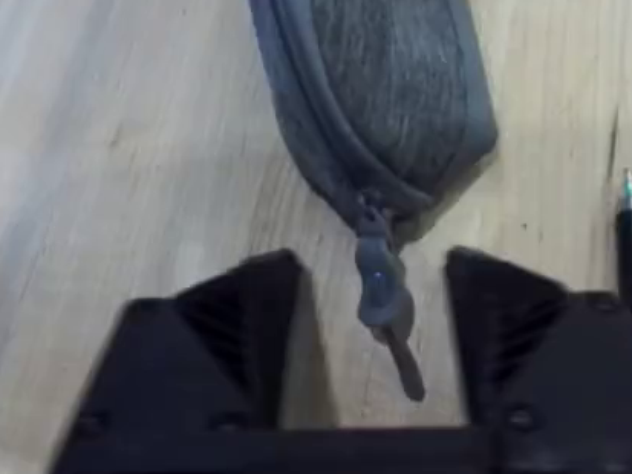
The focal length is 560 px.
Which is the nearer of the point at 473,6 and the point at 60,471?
the point at 60,471

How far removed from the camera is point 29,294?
0.252 metres

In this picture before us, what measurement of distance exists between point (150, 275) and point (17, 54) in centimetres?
14.5

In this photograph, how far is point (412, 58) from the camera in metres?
0.174

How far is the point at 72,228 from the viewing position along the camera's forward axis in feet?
0.837

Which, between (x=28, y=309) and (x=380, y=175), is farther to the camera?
(x=28, y=309)

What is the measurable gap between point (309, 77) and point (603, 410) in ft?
0.364

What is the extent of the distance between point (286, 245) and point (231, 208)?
30 mm

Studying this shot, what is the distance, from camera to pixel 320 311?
0.215 meters

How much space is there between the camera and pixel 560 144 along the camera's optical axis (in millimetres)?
208

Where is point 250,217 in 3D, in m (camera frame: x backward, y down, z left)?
(-0.234, -0.008, 0.027)

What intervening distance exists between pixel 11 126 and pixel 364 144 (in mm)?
197

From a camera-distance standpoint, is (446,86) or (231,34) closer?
(446,86)

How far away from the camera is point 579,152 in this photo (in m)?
0.205

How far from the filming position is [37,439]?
23.2 cm

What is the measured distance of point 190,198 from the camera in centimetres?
24.4

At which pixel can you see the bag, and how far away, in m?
[377,63], 0.164 m

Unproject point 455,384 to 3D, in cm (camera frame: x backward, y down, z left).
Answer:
(-19.5, 5.2, -4.9)
